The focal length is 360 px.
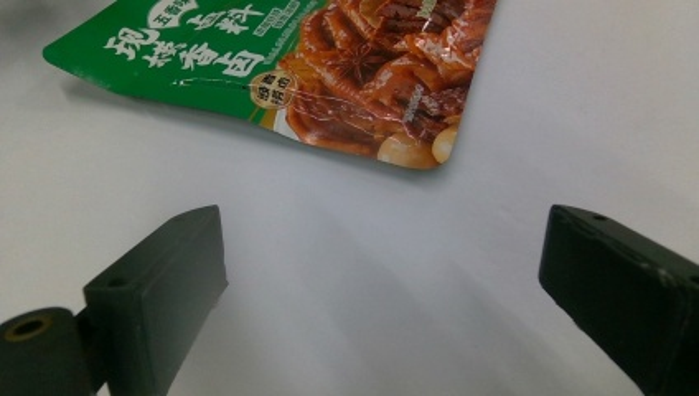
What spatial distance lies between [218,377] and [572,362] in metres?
0.117

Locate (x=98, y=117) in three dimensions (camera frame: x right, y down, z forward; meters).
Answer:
(-0.139, -0.044, 0.197)

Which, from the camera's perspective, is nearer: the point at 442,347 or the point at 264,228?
the point at 442,347

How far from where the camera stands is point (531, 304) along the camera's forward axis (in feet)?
0.405

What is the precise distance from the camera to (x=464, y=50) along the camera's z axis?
0.608 feet

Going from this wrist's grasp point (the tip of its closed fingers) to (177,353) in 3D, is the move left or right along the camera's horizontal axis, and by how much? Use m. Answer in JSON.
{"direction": "left", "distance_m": 0.043}

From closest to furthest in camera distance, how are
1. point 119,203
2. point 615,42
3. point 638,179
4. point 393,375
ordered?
point 393,375, point 638,179, point 119,203, point 615,42

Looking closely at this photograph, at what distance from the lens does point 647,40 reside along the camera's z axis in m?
0.185

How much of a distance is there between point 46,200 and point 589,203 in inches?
9.55

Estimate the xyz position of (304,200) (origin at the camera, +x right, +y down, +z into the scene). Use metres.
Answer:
(-0.019, 0.001, 0.155)

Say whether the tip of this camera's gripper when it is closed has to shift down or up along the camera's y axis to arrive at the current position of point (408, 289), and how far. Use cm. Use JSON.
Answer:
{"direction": "down", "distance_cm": 2.7}

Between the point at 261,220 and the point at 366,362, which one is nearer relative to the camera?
the point at 366,362

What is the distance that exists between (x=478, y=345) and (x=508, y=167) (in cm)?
7.6

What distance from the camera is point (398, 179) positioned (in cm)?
15.6

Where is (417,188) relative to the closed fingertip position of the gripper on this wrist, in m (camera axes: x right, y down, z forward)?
(0.020, -0.010, 0.040)

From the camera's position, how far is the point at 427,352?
0.391 feet

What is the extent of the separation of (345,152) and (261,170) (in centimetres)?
4.0

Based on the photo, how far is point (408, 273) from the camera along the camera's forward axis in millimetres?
134

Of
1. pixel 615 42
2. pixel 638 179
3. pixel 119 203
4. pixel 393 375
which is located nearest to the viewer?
pixel 393 375

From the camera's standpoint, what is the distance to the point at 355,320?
0.127 meters

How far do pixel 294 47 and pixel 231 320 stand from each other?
0.465ft

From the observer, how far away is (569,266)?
8.0 centimetres

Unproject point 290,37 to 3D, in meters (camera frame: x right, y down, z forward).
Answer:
(-0.032, -0.089, 0.198)

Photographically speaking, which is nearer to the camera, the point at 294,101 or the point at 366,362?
the point at 366,362

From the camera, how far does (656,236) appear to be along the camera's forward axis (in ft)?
0.430

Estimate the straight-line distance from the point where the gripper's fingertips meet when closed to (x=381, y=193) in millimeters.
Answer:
42

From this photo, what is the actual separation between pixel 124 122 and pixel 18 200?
2.38 inches
